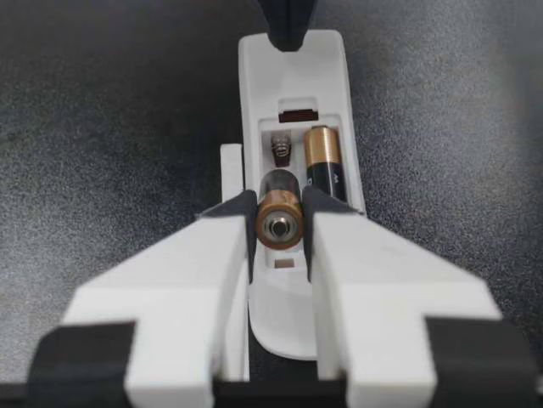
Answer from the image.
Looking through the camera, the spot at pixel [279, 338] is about seven inches away.
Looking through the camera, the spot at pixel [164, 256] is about three inches away.
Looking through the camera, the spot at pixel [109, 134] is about nine inches away.
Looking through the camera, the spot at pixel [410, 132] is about nine inches away.
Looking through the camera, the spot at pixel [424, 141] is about nine inches away.
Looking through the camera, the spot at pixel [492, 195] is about nine inches away.
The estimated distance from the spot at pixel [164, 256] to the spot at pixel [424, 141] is seven inches.
